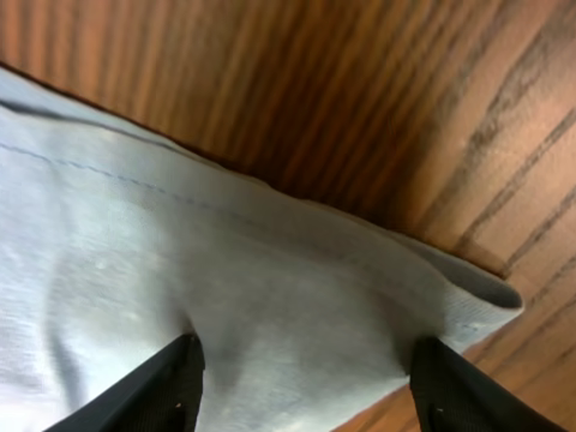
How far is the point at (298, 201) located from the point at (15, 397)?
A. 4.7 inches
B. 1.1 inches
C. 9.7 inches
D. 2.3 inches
A.
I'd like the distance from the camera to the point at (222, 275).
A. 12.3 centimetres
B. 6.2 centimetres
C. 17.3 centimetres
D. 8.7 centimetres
D.
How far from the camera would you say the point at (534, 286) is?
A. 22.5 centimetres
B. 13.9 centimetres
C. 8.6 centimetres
C.
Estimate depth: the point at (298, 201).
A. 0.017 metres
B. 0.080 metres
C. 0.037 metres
B.
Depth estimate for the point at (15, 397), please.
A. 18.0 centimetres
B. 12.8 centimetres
B.
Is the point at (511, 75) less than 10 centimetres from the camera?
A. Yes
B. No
A.
